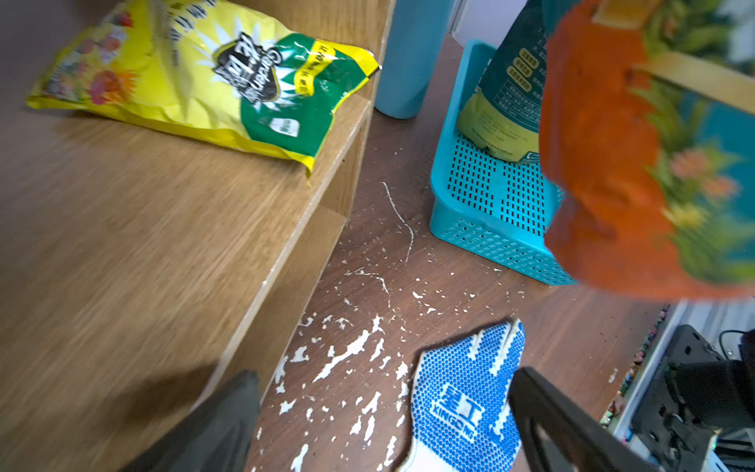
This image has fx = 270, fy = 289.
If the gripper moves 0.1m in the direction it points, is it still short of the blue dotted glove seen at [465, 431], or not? No
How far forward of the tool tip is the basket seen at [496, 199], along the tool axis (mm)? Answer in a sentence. Along the tool axis, the basket seen at [496, 199] sits beyond the tool tip by 336mm.
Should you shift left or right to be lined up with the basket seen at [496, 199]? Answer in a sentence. To reach the basket seen at [496, 199], the hand has to go right.
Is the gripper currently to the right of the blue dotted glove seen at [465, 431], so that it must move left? No
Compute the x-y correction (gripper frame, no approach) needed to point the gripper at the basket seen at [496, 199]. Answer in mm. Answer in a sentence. In the gripper frame, pointing the fingers straight at the basket seen at [496, 199] calls for a shift of 185mm right and 59mm down.
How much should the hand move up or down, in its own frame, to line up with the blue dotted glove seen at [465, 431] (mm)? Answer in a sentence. The up/down move of the end effector in its own frame that lines it up with the blue dotted glove seen at [465, 431] is 191mm down.
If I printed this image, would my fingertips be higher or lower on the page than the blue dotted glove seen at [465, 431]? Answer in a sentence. The fingertips are higher in the image.
